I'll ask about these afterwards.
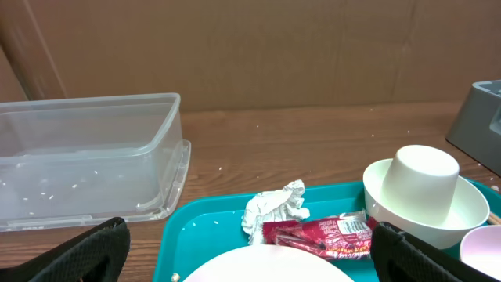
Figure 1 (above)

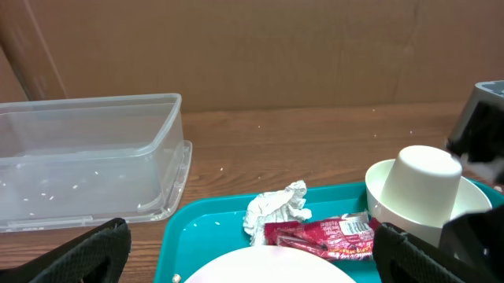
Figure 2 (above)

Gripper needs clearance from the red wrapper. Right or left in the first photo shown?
Left.
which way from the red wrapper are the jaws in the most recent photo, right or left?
Left.
